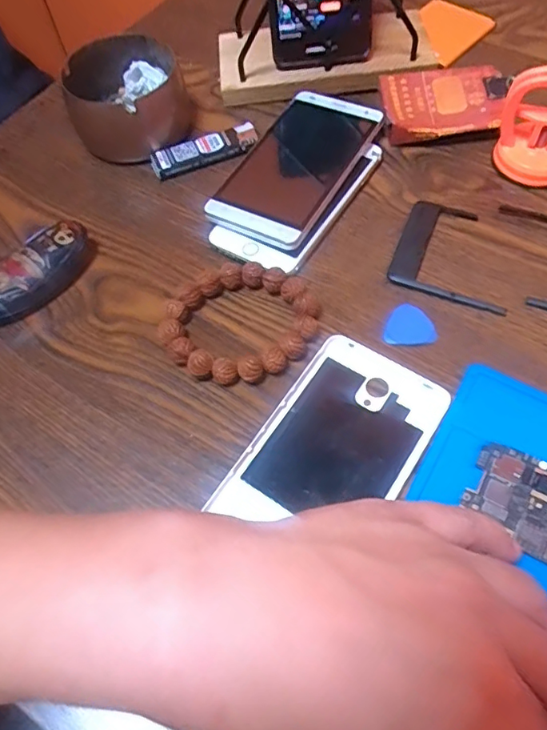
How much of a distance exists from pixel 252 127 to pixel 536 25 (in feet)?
0.92

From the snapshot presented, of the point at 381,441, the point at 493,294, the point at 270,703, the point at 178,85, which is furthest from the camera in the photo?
the point at 178,85

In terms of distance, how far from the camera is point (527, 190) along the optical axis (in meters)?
0.37

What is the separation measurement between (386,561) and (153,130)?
33.7cm

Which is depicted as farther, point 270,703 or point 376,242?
point 376,242

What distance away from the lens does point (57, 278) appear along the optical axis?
339 mm

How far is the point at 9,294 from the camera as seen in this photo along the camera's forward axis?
1.061 ft

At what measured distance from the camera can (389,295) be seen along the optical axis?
0.33 metres

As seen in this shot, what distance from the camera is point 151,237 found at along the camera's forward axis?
36.9cm

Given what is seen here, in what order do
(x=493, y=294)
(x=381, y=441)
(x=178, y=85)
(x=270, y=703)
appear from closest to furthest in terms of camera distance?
(x=270, y=703), (x=381, y=441), (x=493, y=294), (x=178, y=85)

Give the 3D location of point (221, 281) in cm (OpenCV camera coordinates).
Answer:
(-3.2, -5.2, 33.0)

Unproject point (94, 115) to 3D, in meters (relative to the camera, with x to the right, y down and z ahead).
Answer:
(-0.124, -0.173, 0.370)

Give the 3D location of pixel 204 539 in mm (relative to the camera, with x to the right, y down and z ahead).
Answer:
(-22, 56, 172)

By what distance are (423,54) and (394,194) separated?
137 millimetres

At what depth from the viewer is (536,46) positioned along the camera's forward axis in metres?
0.46

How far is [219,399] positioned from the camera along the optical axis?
0.30 m

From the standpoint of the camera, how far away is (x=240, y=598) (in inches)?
6.19

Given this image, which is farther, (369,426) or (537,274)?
(537,274)

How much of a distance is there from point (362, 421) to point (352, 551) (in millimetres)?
117

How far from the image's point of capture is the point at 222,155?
0.40 m

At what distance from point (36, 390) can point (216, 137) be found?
8.75 inches

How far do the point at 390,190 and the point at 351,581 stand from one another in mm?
286
